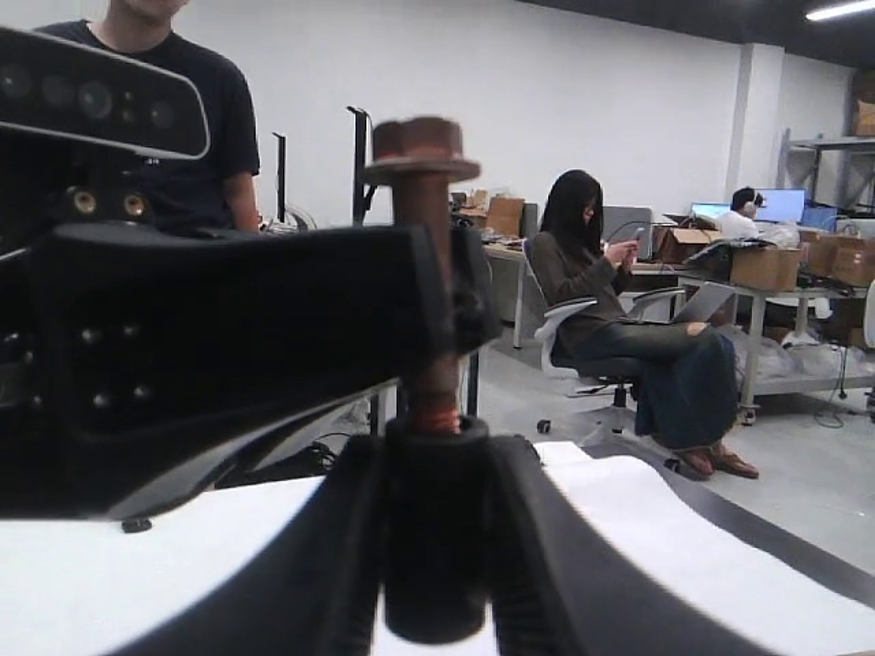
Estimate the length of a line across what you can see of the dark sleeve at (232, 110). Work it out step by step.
Physical size ≈ 22.2 cm
Edge pixels: (228, 73), (239, 172)
Apparent size = sqrt((239 - 228)^2 + (172 - 73)^2) = 100 px
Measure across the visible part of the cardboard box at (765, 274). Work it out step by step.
Physical size ≈ 19.3 cm
Edge pixels: (765, 248), (765, 290)
Apparent size = 290 - 248 = 42 px
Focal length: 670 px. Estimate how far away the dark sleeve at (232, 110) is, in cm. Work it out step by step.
Distance = focal length * physical size / apparent size = 670 * 22.2 / 100 = 148.7 cm
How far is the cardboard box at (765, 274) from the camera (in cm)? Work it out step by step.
Distance = focal length * physical size / apparent size = 670 * 19.3 / 42 = 307.9 cm
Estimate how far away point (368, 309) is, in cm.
10.0
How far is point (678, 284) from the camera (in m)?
3.285
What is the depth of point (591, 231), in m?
2.493
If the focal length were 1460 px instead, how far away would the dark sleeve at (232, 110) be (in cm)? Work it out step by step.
Distance = focal length * physical size / apparent size = 1460 * 22.2 / 100 = 324.1 cm
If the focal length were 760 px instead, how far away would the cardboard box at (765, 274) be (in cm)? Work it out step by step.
Distance = focal length * physical size / apparent size = 760 * 19.3 / 42 = 349.2 cm
